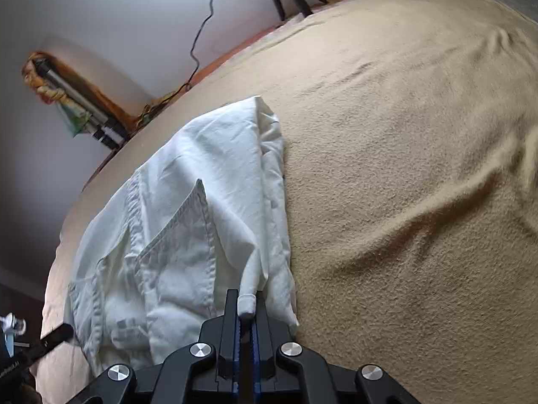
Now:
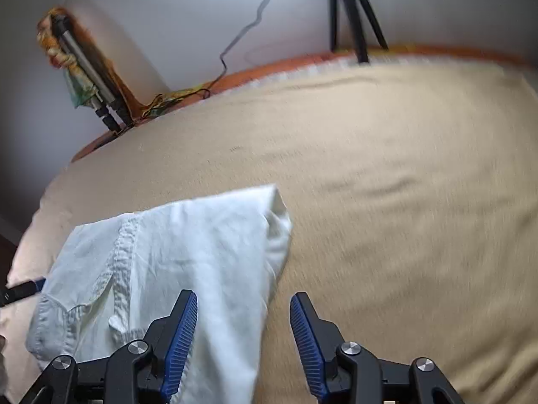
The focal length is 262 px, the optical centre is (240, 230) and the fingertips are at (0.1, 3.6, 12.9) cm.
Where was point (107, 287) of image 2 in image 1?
[124, 237]
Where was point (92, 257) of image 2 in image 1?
[108, 225]
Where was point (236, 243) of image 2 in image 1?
[224, 143]
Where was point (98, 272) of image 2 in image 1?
[116, 233]
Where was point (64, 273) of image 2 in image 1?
[85, 253]
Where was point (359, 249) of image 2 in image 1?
[344, 115]
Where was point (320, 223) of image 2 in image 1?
[306, 114]
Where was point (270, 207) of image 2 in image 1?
[254, 113]
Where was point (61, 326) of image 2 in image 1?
[89, 297]
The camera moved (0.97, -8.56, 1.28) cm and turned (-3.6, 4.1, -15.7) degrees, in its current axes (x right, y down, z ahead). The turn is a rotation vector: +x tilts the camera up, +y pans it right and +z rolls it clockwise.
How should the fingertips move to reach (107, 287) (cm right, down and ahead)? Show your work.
Same point in image 1: (124, 237)
Lens distortion: noticeable, but triangulation still works here
Without the rotation = (124, 237) rotated by (3.6, -4.1, 15.7) degrees = (105, 185)
Parallax in y = 185 − 287 = -102 px
Pixels from centre = 185 − 230 = -45 px
Depth = (focal length × move down − pixels from centre × move ahead) ÷ parallax = (262 × (-8.56) − (-45) × 1.28) ÷ (-102) = (-2242.72 − (-57.6)) ÷ (-102) = -2185.12 ÷ (-102) = 21.4 cm
Right of the camera ≈ -12.2 cm
Down from the camera ≈ 5.2 cm
Offset = (right, down, depth) − fingertips = (-12.2, 5.2, 21.4) − (0.1, 3.6, 12.9) = (-12.3, 1.6, 8.5) cm
Between the fingers? no
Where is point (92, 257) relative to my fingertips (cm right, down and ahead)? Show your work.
Same point in image 1: (108, 225)
Lens distortion: noticeable, but triangulation still works here
Without the rotation = (108, 225) rotated by (3.6, -4.1, 15.7) degrees = (92, 168)
Parallax in y = 168 − 257 = -89 px
Pixels from centre = 168 − 230 = -62 px
Depth = (focal length × move down − pixels from centre × move ahead) ÷ parallax = (262 × (-8.56) − (-62) × 1.28) ÷ (-89) = (-2242.72 − (-79.36)) ÷ (-89) = -2163.36 ÷ (-89) = 24.3 cm
Right of the camera ≈ -15.5 cm
Down from the camera ≈ 2.8 cm
Offset = (right, down, depth) − fingertips = (-15.5, 2.8, 24.3) − (0.1, 3.6, 12.9) = (-15.6, -0.8, 11.4) cm
Between the fingers? no
